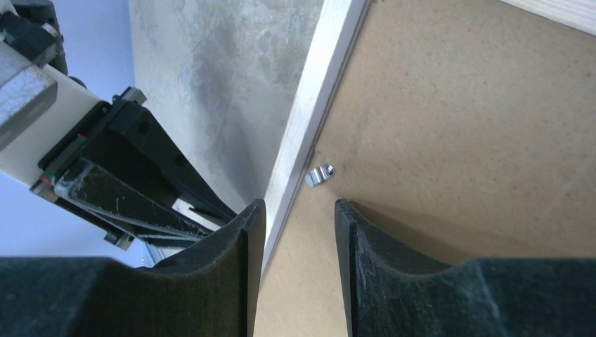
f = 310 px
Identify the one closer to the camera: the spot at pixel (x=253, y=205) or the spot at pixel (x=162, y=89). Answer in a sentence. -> Of the two, the spot at pixel (x=253, y=205) and the spot at pixel (x=162, y=89), the one nearest the camera is the spot at pixel (x=253, y=205).
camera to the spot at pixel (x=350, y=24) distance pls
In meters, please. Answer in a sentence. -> The image puts the spot at pixel (x=350, y=24) at a depth of 0.121 m.
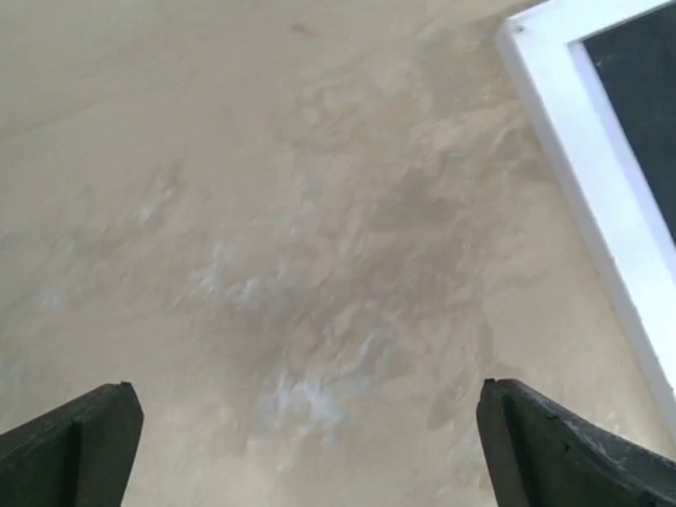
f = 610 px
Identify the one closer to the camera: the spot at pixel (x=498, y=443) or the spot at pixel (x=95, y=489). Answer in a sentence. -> Of the two, the spot at pixel (x=498, y=443) and the spot at pixel (x=95, y=489), the one nearest the camera is the spot at pixel (x=95, y=489).
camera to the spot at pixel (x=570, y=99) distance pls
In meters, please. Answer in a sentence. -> The image puts the spot at pixel (x=570, y=99) at a depth of 0.264 m.
